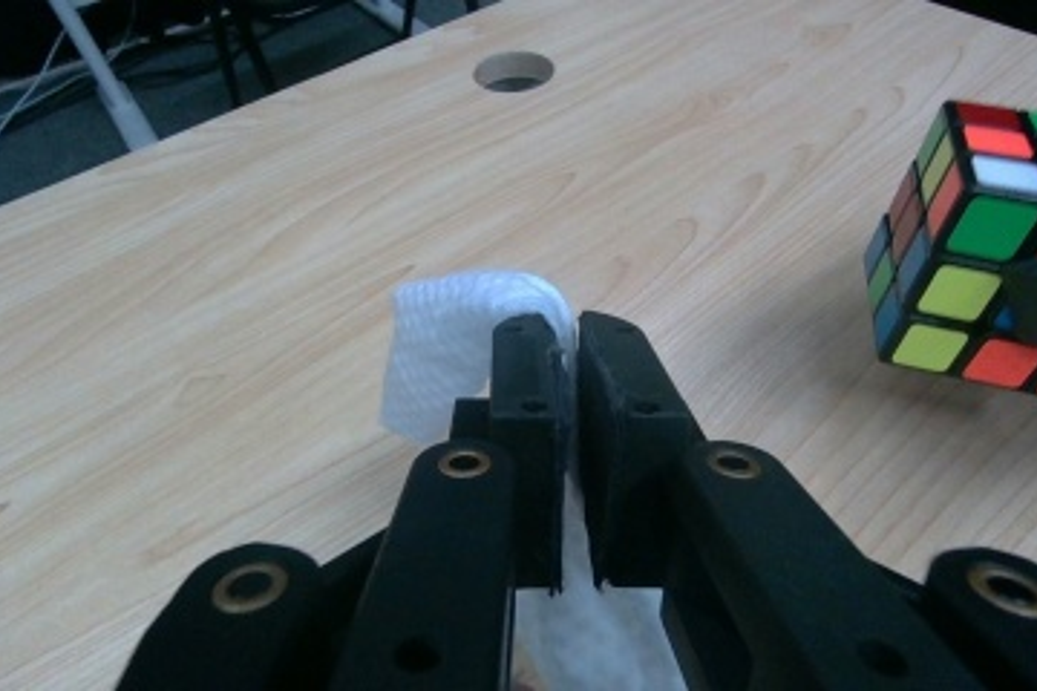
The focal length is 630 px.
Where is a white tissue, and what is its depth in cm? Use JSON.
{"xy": [450, 309], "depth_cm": 12.4}
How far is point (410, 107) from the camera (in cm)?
36.5
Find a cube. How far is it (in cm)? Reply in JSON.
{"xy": [1000, 205], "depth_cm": 14.2}
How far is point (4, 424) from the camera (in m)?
0.244
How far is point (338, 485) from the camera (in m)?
0.218
